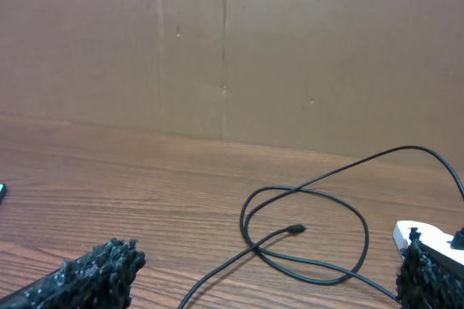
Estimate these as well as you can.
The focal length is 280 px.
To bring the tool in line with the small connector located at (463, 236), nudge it right.
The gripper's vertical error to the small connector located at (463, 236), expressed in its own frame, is 4.9 inches down.
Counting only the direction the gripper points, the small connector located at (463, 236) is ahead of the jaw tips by 6.0 inches.
